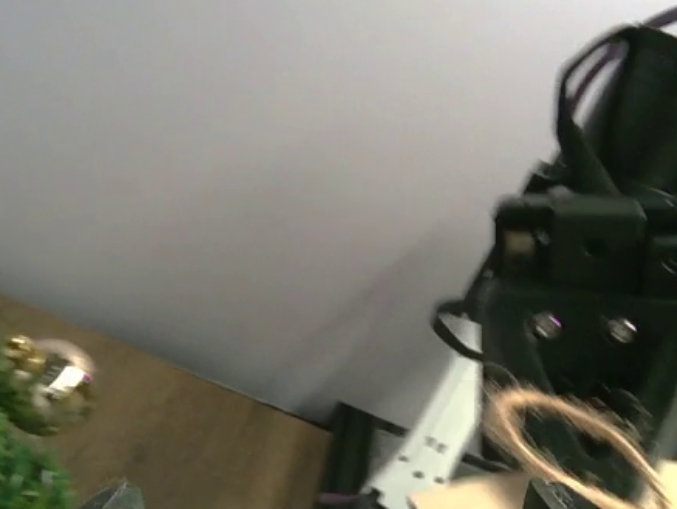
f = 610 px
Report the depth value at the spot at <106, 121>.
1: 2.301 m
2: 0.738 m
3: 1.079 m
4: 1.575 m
2
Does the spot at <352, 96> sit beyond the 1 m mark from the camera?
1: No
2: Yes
1
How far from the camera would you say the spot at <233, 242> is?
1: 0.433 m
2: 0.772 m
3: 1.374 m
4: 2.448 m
2
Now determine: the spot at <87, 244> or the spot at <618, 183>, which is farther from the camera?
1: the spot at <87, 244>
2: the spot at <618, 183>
1
